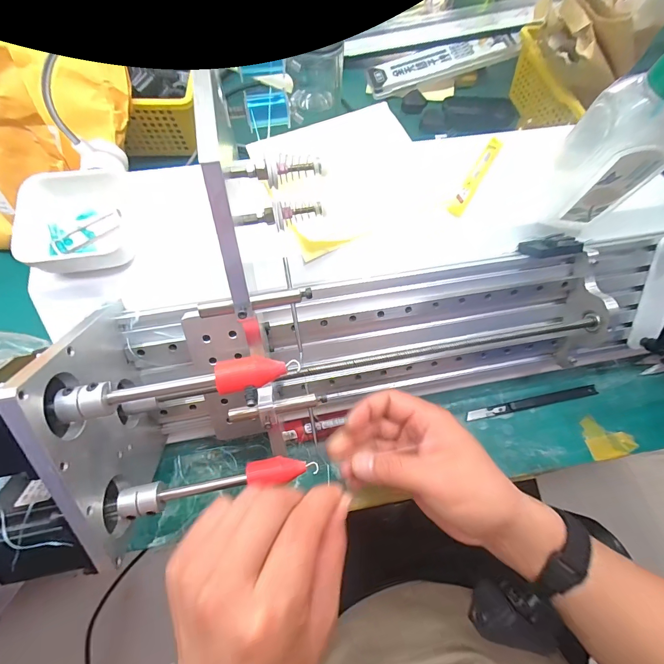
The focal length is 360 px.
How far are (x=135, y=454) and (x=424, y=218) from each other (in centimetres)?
32.3

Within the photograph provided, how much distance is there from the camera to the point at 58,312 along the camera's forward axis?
0.957ft

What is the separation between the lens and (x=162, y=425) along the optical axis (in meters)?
0.334

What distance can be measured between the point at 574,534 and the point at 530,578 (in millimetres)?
47

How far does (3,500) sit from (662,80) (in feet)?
1.557

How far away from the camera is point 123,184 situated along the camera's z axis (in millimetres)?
298

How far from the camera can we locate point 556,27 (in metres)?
0.478

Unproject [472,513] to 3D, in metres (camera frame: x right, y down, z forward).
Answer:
(0.097, 0.126, 0.247)

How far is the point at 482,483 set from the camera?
0.251 metres

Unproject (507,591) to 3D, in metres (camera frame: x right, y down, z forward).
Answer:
(0.131, 0.195, 0.267)

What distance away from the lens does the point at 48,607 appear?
94.8 centimetres

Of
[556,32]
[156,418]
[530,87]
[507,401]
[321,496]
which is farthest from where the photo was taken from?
[530,87]

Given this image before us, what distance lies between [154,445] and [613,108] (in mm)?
435

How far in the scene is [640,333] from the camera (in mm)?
364

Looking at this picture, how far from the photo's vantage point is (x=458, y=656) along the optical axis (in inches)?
11.95

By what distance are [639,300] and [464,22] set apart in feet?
1.834

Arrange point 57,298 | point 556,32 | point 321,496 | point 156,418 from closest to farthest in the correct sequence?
1. point 321,496
2. point 57,298
3. point 156,418
4. point 556,32

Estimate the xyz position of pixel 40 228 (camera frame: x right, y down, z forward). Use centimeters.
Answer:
(-23.0, -8.2, 28.1)

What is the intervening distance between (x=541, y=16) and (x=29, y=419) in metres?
0.688

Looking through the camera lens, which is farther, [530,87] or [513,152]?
[530,87]

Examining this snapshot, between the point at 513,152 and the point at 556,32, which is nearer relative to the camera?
the point at 513,152

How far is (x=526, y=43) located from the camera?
526 mm

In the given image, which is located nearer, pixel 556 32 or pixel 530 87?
pixel 556 32
